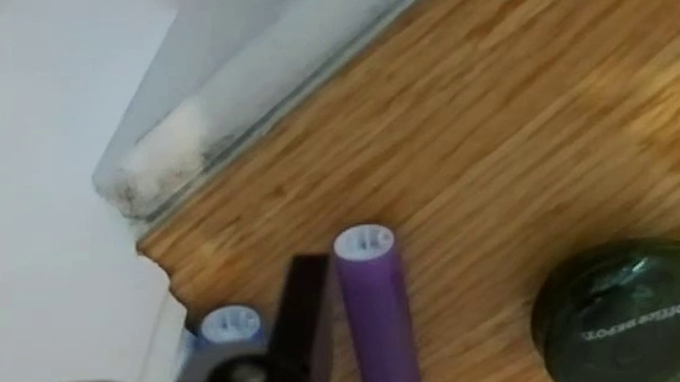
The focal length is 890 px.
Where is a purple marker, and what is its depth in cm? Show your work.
Position in the image: (370, 275)
Endpoints: (352, 334), (410, 322)
Size in the image = √((410 − 352)² + (334 − 322)²) = 59 px
Actual size ≈ 1.6 cm
Distance from the camera = focal length × actual size ÷ size in the image = 890 × 1.6 ÷ 59 = 24.1 cm
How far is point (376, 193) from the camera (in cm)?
23.8
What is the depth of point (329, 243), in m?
0.25
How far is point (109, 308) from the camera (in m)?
0.22
